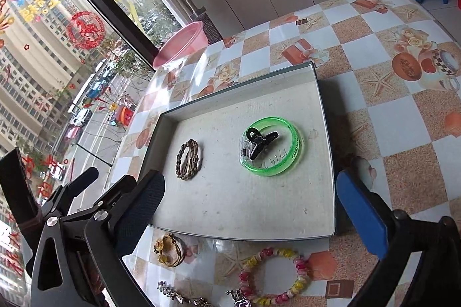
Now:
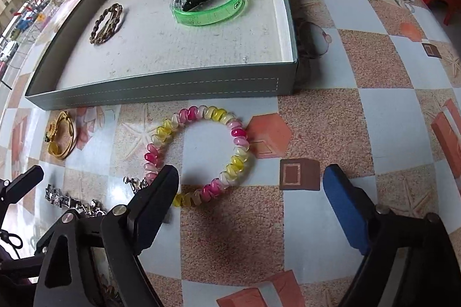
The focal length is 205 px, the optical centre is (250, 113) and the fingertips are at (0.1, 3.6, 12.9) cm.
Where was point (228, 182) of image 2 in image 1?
[293, 293]
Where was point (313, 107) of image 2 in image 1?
[354, 243]
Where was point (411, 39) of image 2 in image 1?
[454, 136]
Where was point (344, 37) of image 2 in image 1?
[388, 166]
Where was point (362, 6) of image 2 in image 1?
[407, 110]
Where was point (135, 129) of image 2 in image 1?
[230, 257]
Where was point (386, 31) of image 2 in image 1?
[430, 136]
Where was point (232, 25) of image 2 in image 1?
[293, 174]
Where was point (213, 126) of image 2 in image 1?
[284, 260]
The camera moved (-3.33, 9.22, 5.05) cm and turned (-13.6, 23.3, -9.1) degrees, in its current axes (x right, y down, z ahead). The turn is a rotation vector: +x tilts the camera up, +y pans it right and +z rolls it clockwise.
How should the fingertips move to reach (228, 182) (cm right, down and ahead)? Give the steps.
Same point in image 1: (293, 293)
Lens distortion: too large to triangulate
Estimated depth ≈ 11.5 cm
Right of the camera = (x − centre x) × depth ÷ focal length = (228 − 250) × 11.5 ÷ 205 = -1.2 cm
Down from the camera = (y − centre y) × depth ÷ focal length = (182 − 113) × 11.5 ÷ 205 = 3.9 cm
Offset = (right, down, depth) − fingertips = (-1.2, 3.9, 11.5) − (0.1, 3.6, 12.9) = (-1.3, 0.3, -1.4) cm
Between the fingers? yes
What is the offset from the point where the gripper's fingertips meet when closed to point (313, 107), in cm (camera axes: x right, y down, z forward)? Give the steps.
Same point in image 1: (354, 243)
Lens distortion: too large to triangulate
Estimated depth ≈ 13.7 cm
Right of the camera ≈ 4.4 cm
Down from the camera ≈ -0.4 cm
Offset = (right, down, depth) − fingertips = (4.4, -0.4, 13.7) − (0.1, 3.6, 12.9) = (4.3, -4.0, 0.8) cm
Between the fingers? no
